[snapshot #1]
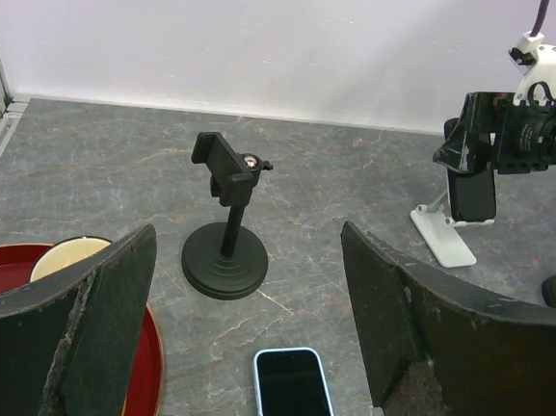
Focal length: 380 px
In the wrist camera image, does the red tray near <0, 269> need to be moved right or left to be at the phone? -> Right.
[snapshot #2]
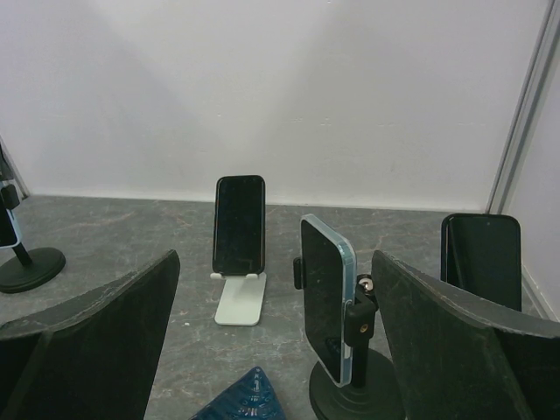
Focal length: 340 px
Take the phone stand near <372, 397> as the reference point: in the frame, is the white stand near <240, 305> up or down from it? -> Up.
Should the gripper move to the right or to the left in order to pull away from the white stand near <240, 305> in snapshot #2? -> Right.
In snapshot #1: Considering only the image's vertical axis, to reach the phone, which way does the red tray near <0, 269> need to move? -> Down.
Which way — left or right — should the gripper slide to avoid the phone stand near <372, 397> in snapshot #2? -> Left.
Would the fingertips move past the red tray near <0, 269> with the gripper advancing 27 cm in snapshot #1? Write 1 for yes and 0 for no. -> 1
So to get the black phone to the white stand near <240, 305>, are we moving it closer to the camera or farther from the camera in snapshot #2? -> Farther.
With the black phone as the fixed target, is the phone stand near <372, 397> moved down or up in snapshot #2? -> Up.
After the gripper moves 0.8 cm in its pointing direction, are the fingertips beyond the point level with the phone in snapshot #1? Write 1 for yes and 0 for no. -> 0
